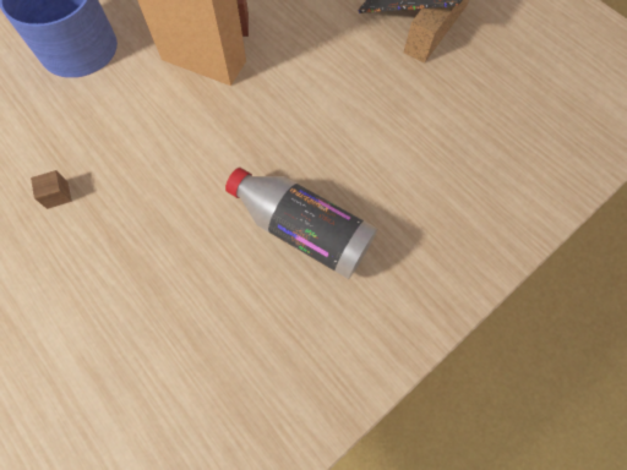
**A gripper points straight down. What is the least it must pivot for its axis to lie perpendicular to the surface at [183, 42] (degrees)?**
90

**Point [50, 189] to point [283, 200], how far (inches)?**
9.6

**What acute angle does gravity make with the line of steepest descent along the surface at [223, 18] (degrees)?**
0

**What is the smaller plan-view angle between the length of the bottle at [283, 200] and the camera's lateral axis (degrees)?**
32

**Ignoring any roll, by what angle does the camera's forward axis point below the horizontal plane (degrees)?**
68

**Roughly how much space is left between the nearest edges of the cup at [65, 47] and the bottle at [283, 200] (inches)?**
9.6

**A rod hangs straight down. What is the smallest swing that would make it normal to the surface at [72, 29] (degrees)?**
90

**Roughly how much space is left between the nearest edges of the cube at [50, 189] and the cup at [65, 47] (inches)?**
5.7

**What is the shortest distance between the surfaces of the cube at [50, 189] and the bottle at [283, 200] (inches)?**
6.7

